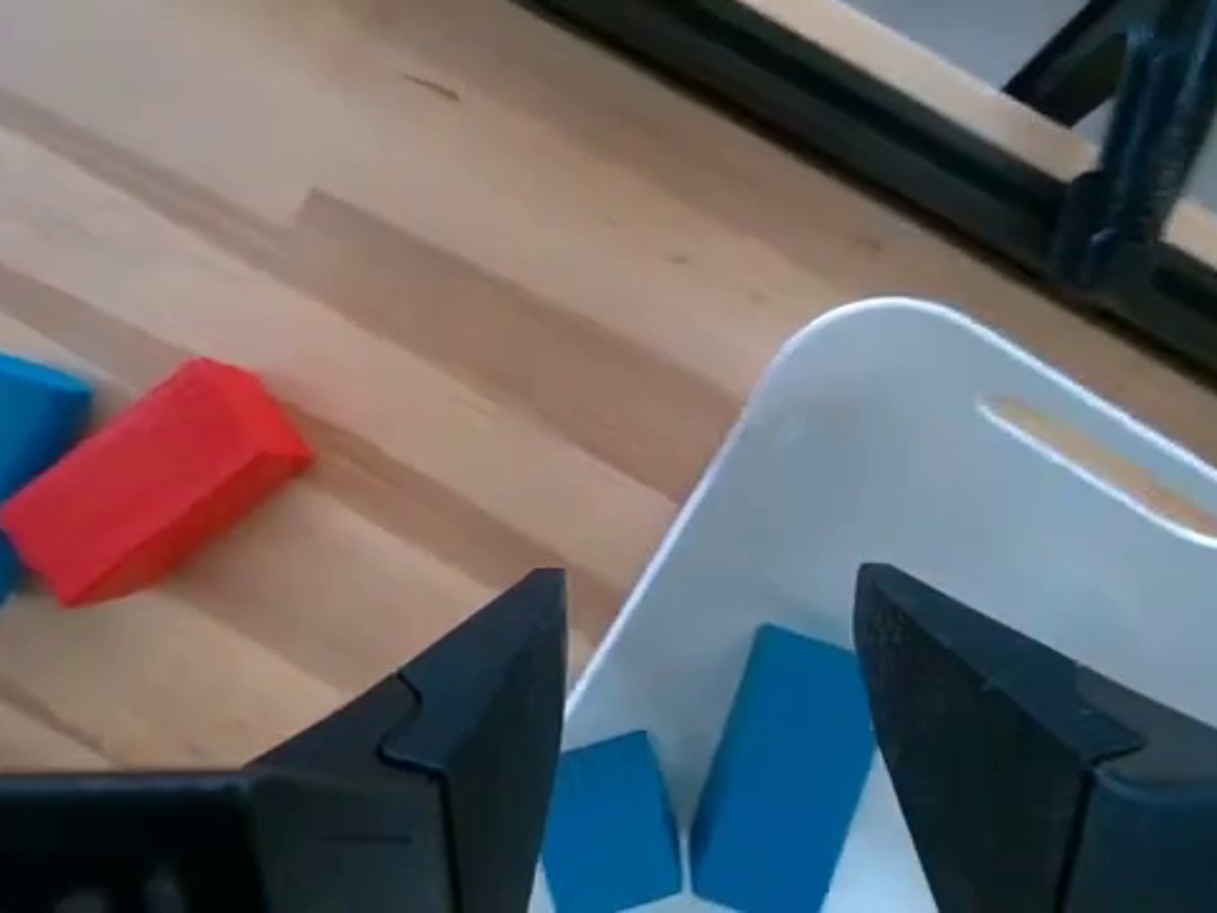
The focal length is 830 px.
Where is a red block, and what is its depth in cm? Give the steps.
Position in the image: (160, 480)
Edges: (105, 423), (199, 546)
Span in the image = √((199 − 105)² + (546 − 423)²) = 155 px
True span ≈ 3.8 cm
Depth = focal length × true span / span in the image = 830 × 3.8 / 155 = 20.3 cm
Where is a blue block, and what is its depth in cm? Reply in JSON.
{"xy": [3, 419], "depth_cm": 19.7}
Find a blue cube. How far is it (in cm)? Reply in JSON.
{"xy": [612, 853], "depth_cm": 19.1}
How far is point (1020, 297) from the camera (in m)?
0.227
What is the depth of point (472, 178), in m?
0.226
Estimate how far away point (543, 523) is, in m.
0.225
